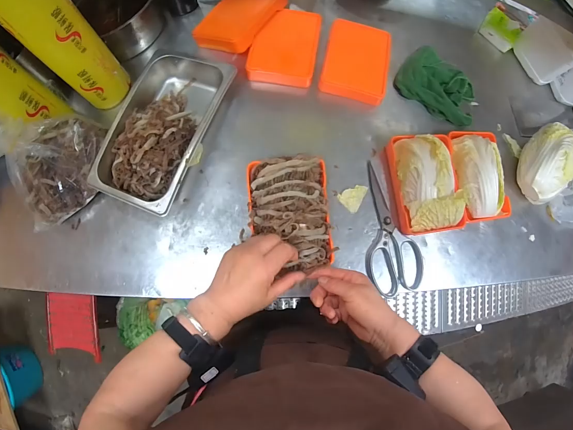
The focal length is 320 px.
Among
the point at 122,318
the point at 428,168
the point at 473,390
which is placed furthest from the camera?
the point at 122,318

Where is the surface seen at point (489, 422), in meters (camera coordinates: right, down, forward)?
(0.233, 0.231, 0.251)

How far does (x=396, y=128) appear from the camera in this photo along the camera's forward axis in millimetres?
537

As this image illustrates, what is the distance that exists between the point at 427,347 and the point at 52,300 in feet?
3.904

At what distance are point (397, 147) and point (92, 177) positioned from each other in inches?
19.25

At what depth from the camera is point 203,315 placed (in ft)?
1.171

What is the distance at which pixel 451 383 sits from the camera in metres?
0.298

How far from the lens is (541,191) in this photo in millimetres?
468

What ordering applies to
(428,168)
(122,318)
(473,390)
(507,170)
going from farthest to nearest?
(122,318) > (507,170) > (428,168) > (473,390)

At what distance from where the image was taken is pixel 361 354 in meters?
0.390

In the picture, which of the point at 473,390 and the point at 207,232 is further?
the point at 207,232

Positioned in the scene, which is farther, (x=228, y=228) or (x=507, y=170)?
(x=507, y=170)

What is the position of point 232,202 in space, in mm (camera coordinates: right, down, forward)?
(-85, -20, 497)

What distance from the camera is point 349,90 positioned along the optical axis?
51.9 centimetres

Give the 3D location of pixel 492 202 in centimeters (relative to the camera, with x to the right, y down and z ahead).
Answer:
(36.2, -3.0, 48.0)

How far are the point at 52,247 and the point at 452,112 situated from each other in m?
0.769

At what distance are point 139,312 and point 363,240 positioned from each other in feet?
2.903

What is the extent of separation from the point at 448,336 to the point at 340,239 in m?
1.152

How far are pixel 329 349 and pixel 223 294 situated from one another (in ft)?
0.513

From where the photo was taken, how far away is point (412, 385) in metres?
0.308

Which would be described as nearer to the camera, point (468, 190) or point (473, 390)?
point (473, 390)

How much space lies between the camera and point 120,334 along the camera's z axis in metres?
0.891

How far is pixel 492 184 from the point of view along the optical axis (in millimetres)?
473
